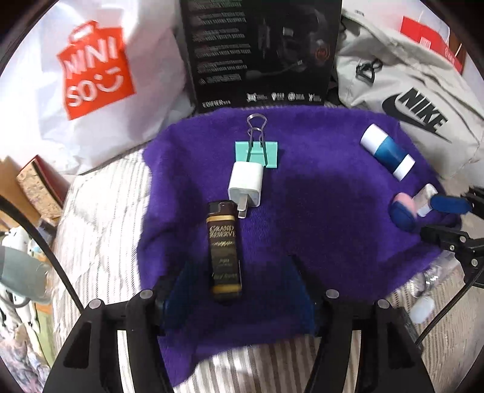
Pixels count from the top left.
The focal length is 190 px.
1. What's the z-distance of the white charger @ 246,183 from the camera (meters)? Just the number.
0.143
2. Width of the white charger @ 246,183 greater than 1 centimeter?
yes
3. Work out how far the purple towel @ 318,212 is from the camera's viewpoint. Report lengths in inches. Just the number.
6.2
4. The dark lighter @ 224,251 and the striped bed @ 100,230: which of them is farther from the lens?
striped bed
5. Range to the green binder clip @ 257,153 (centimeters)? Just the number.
17.4
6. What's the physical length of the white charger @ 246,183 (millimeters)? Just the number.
45
